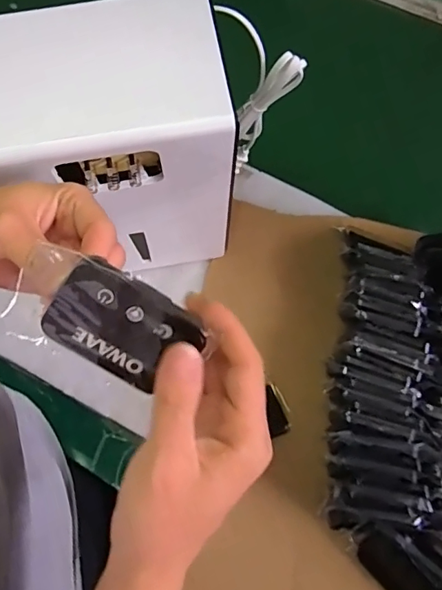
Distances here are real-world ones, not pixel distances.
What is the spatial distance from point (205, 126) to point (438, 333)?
0.401 m

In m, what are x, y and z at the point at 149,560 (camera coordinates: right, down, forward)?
(-0.037, 0.124, 0.271)

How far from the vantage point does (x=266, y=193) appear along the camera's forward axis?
70.0 cm

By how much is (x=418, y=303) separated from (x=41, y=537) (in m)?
0.455

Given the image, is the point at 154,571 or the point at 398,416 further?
the point at 398,416

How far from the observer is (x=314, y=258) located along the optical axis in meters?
0.688

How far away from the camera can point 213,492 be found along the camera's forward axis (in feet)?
0.916

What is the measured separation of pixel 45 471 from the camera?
1.528 ft

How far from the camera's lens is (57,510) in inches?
18.16

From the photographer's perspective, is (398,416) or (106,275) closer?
(106,275)

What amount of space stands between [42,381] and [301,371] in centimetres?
32.5

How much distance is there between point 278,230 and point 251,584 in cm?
40.2

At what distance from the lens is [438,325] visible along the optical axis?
61.0 cm

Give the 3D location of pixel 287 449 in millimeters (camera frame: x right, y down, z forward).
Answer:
(74, 170, 640)

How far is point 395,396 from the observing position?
0.594 meters

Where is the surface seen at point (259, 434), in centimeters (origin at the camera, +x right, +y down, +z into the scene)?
(1.9, 6.8, 28.2)

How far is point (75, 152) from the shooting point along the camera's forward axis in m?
0.343

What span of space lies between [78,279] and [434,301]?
1.571ft

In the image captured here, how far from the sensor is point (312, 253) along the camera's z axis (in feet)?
2.258

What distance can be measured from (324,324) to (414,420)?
0.149m
